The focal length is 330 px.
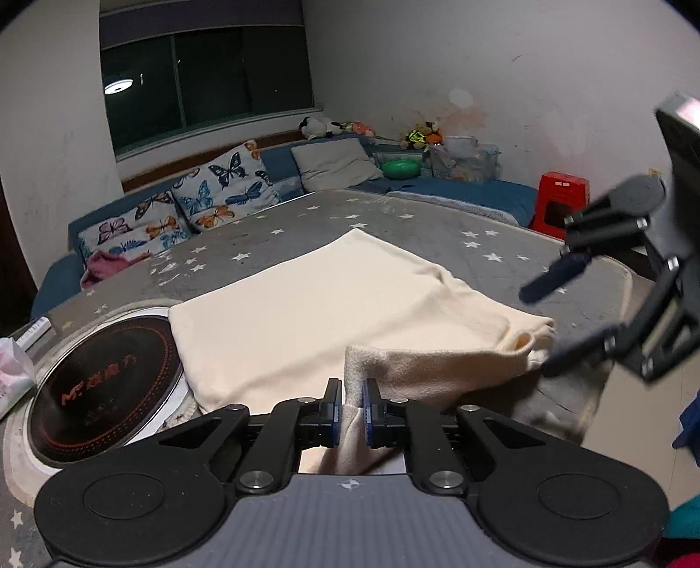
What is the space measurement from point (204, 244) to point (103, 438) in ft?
1.360

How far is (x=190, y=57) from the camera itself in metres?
1.879

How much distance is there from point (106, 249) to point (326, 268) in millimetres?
1562

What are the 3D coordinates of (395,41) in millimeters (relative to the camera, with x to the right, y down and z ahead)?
(342, -2075, 1893)

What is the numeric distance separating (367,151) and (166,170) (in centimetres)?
153.8

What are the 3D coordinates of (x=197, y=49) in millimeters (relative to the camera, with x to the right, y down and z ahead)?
(-1319, -2202, 1882)

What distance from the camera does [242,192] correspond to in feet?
5.878

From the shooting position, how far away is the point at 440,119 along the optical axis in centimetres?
204.1

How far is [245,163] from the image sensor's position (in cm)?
178.6

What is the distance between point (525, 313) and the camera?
0.914 feet

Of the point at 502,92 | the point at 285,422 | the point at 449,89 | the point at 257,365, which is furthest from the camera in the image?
the point at 449,89

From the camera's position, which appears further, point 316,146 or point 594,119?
point 316,146

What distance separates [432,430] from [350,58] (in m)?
3.127

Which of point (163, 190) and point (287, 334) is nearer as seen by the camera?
point (287, 334)

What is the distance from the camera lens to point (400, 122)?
7.544 feet

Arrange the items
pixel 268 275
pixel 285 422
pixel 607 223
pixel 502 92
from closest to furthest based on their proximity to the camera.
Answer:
pixel 285 422
pixel 607 223
pixel 268 275
pixel 502 92

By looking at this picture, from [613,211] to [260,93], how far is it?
124.25 inches

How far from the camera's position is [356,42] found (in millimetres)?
2123

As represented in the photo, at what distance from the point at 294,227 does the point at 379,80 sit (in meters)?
2.423

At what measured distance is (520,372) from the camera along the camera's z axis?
20.0cm

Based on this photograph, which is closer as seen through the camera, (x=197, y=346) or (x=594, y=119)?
(x=197, y=346)

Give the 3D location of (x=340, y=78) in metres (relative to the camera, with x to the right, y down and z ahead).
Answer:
(-0.108, -2.111, 2.472)

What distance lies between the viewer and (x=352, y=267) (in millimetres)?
377
